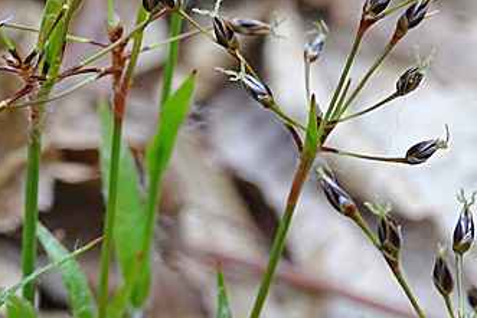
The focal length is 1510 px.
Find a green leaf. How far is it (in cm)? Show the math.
Pixel: (126, 196)
Edge pixels: (107, 104), (127, 275)
Apparent size = √((127 − 107)² + (275 − 104)²) = 172 px
True size ≈ 1.8 cm
Distance from the camera = focal length × true size / apparent size = 1510 × 1.8 / 172 = 15.8 cm
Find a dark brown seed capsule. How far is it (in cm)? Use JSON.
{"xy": [463, 232], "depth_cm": 12.8}
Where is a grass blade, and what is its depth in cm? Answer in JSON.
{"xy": [72, 287], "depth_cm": 14.9}
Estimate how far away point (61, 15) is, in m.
0.129
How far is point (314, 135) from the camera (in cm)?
12.8
